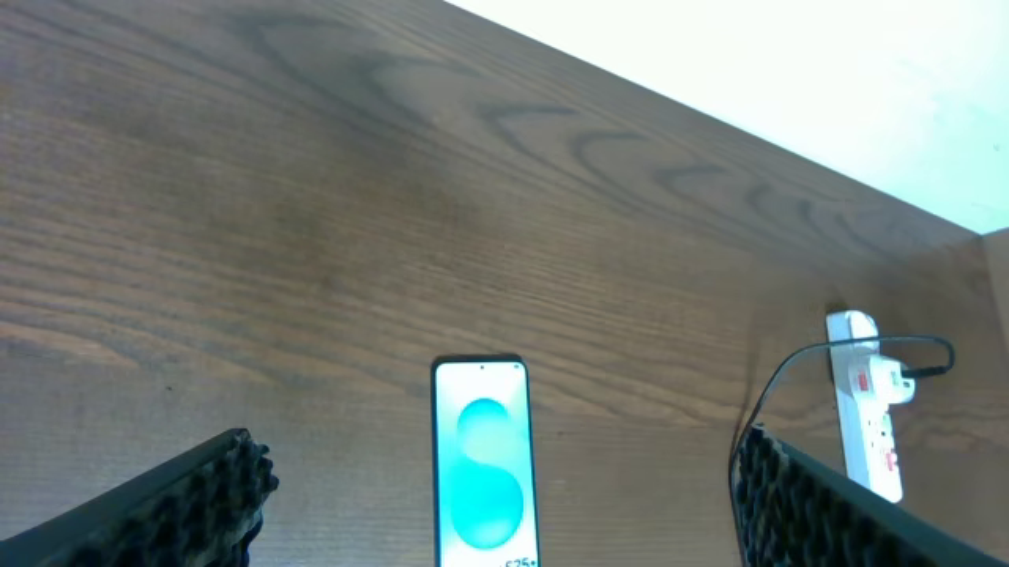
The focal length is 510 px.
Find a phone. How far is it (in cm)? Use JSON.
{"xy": [481, 419], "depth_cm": 36.9}
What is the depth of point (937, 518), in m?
0.594
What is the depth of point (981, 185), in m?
0.703
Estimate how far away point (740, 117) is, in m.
0.594
